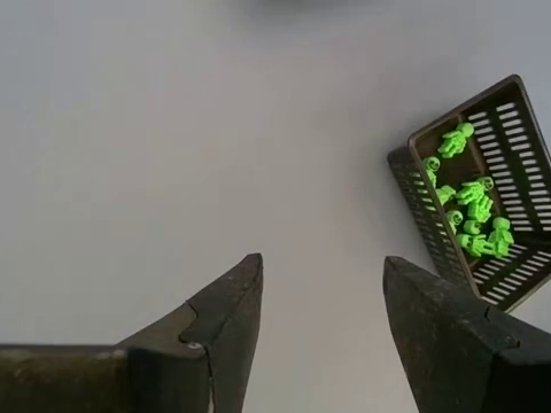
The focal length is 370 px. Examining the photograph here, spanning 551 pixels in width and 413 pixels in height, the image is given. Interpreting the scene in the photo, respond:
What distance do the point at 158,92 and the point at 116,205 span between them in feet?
0.269

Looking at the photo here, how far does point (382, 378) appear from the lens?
31.3 centimetres

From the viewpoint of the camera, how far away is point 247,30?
0.270m

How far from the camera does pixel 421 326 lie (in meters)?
0.080

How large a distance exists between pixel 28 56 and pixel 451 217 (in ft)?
1.088

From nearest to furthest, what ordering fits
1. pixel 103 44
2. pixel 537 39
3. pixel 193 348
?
pixel 193 348 < pixel 103 44 < pixel 537 39

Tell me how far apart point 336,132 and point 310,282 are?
12.0 centimetres

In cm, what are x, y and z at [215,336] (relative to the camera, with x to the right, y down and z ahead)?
(-1.0, 2.2, 6.2)

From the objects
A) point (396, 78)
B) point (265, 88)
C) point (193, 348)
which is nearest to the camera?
point (193, 348)

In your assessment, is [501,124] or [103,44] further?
[501,124]

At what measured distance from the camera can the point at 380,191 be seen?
0.306 m

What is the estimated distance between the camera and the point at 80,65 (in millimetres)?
239

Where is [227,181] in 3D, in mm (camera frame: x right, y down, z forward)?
(-34, -18, 269)

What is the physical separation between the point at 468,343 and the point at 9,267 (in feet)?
0.858

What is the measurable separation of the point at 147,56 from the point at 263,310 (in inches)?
7.78

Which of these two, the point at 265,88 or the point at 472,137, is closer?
the point at 265,88

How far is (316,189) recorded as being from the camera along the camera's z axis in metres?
0.289

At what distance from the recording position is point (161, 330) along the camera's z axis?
0.207 feet

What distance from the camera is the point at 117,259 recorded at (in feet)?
0.818

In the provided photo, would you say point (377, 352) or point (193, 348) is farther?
point (377, 352)

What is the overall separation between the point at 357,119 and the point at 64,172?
0.215 m

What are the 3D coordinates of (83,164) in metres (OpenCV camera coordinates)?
(-0.125, -0.027, 0.241)

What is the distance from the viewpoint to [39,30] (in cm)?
23.2
